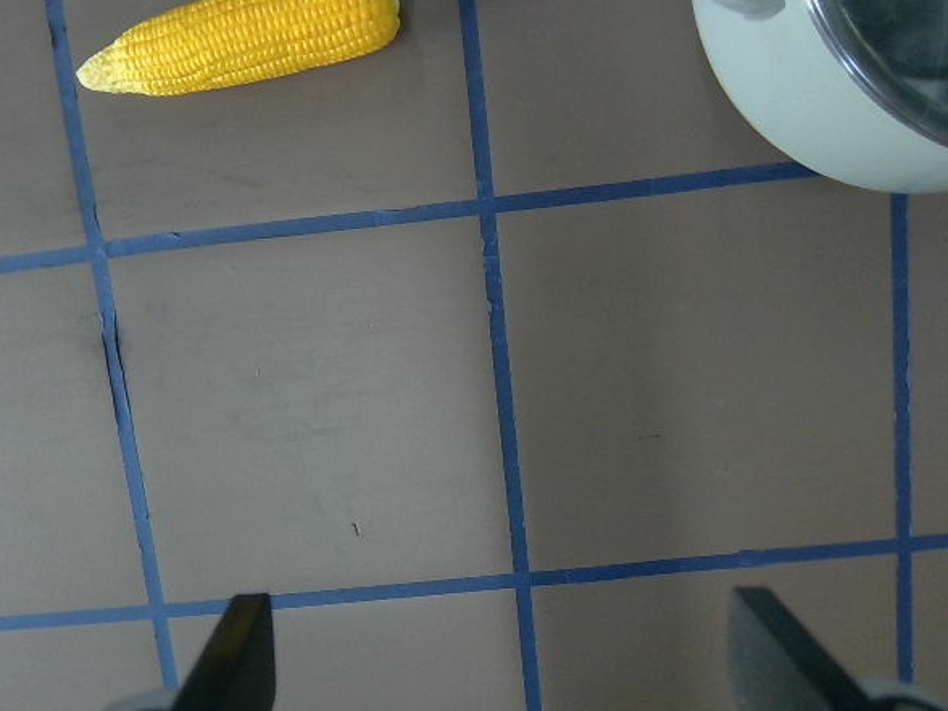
<question>What's the depth to the corn? Tell me briefly.</question>
<answer>I'd estimate 39.4 centimetres.</answer>
<question>If the gripper were to line up with the corn, would it shift left or right? Tell me briefly.</question>
<answer>The answer is left.</answer>
<question>In the gripper's frame of reference, is the corn up or down from the jaws' axis, and how much? Tell me briefly.</question>
<answer>19.4 centimetres up in the wrist view.</answer>
